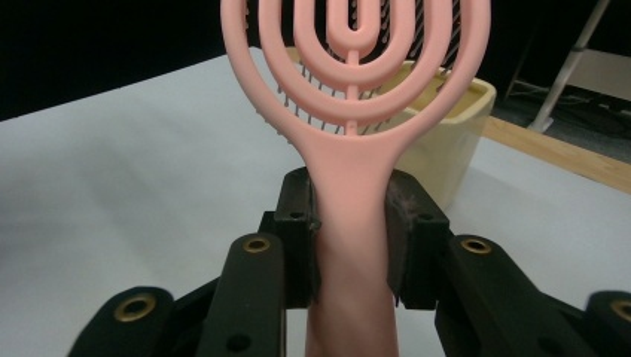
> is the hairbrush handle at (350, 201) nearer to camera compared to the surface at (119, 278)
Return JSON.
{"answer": true}
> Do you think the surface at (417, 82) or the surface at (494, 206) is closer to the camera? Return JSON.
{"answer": "surface at (417, 82)"}
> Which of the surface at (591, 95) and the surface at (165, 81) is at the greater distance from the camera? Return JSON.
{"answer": "surface at (591, 95)"}
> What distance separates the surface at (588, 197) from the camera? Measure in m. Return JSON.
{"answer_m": 0.305}
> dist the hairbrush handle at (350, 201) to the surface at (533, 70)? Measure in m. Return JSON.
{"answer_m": 1.694}
